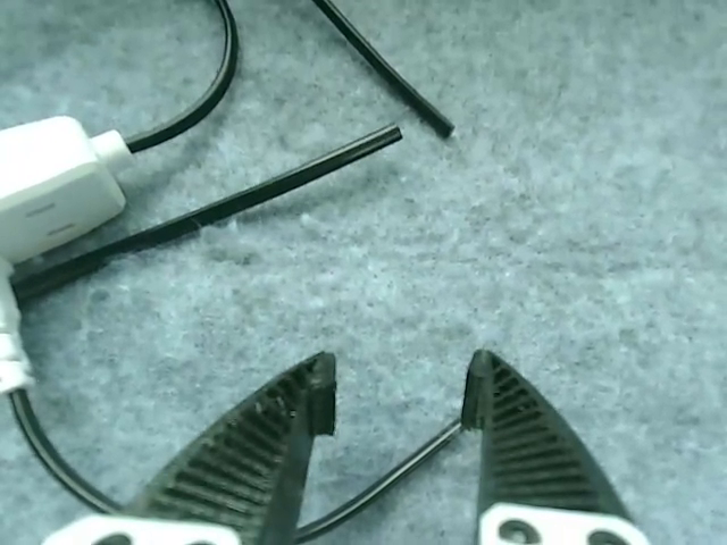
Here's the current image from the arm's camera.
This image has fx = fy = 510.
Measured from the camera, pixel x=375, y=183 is 15.5 centimeters away.
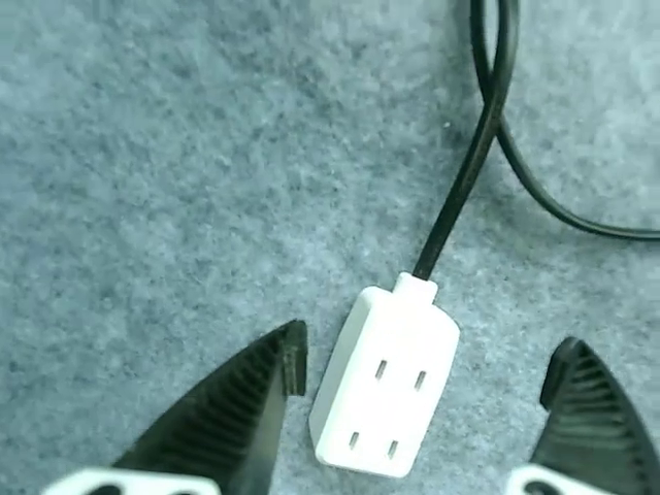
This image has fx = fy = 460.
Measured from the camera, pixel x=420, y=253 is 14.1 centimeters away.
